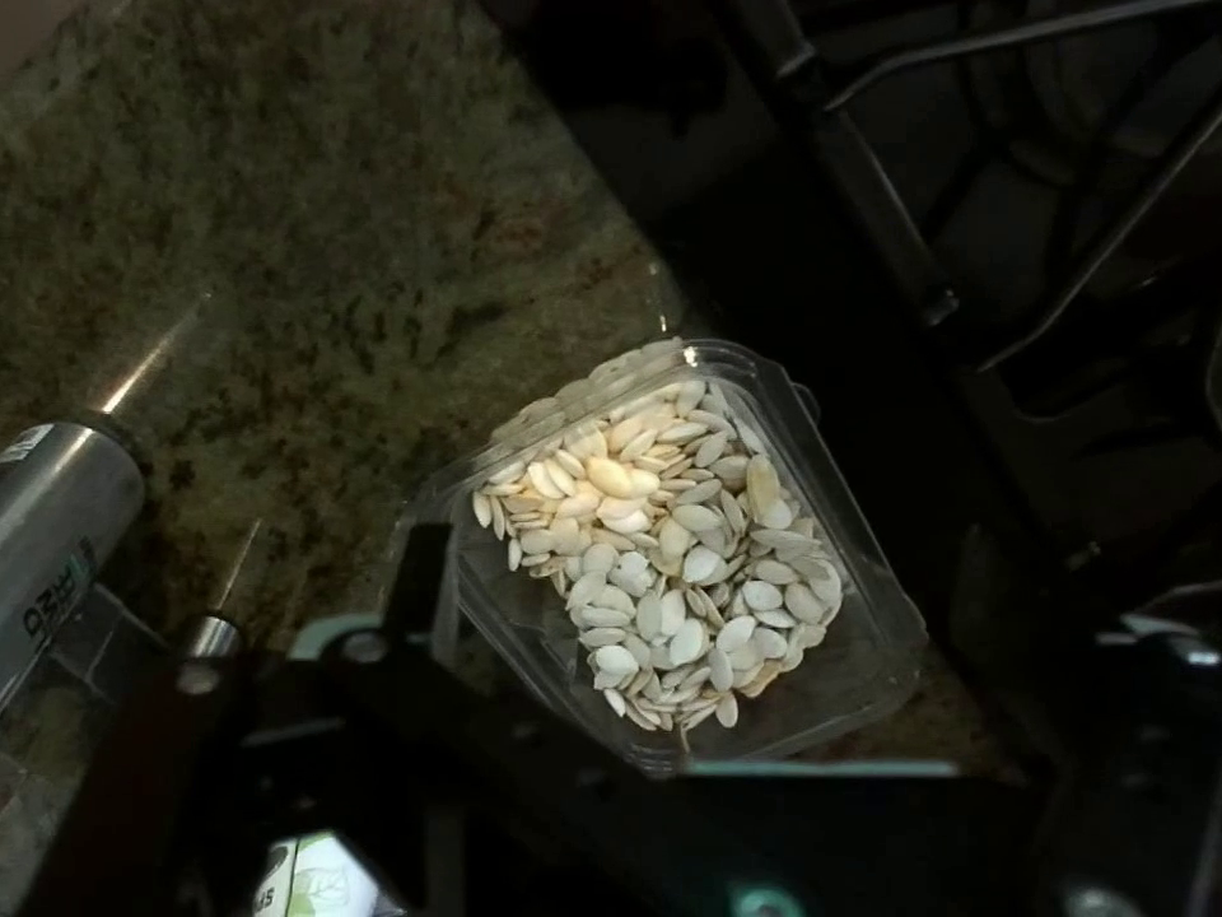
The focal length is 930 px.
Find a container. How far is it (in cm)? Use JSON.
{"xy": [850, 685], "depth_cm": 38.2}
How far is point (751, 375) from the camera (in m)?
0.33
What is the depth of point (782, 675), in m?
0.39
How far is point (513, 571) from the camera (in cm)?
37.3
